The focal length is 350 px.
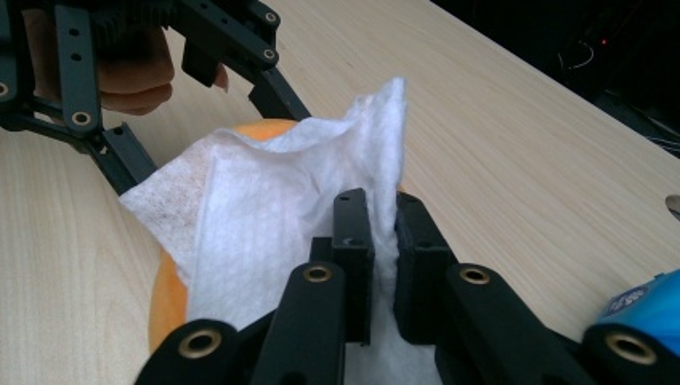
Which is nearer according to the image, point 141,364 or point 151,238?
point 141,364

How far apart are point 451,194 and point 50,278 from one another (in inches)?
10.79

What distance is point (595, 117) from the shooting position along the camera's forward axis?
16.23 inches

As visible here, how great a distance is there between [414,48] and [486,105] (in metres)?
0.130

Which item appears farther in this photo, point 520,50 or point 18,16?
point 520,50

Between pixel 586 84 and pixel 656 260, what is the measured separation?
5.183 feet

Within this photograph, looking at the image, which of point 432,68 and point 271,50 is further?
point 432,68

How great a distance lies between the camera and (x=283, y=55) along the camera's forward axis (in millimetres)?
393

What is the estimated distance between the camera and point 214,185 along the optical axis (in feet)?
0.407

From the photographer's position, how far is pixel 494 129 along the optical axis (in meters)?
0.362

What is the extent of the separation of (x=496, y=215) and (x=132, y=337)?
0.260 meters

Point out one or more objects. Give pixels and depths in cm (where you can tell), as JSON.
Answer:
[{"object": "ball", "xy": [164, 308]}, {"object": "wipe", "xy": [263, 217], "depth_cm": 12.1}]

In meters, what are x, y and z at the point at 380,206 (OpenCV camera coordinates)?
(0.011, 0.004, 0.096)

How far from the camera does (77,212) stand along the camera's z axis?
0.223 m

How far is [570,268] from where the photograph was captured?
255mm

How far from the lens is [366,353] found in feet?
0.273

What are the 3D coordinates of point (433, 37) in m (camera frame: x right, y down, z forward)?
(0.133, -0.219, 0.492)

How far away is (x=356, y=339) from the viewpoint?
77mm
